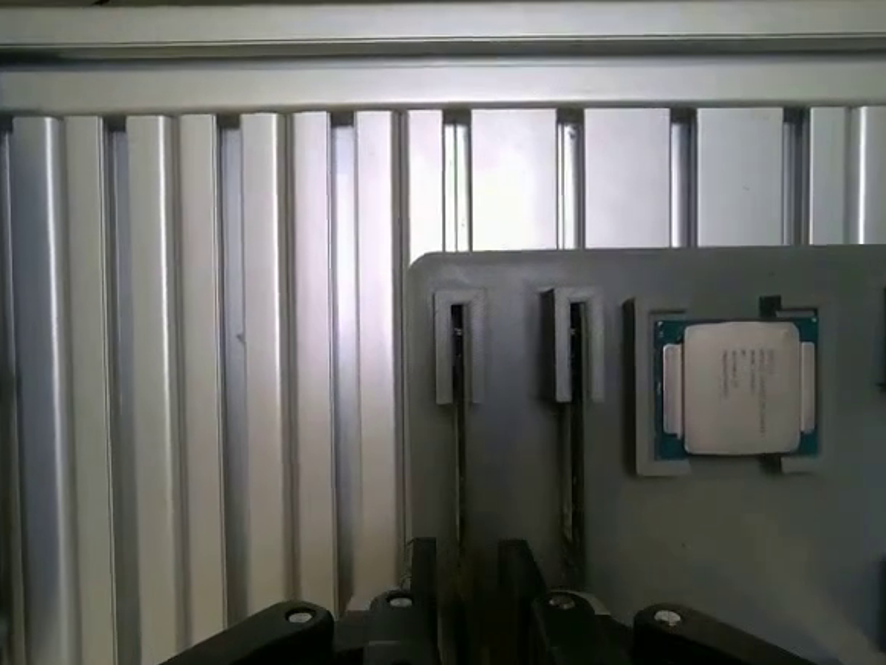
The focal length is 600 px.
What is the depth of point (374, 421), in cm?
21.2
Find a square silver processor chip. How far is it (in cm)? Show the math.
Position in the image: (740, 366)
Endpoints: (741, 322), (741, 453)
Size in the image = 453 - 322 = 131 px
Real size ≈ 4.2 cm
Distance from the camera = focal length * real size / size in the image = 600 * 4.2 / 131 = 19.2 cm
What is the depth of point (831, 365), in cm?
19.2
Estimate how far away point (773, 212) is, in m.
0.208
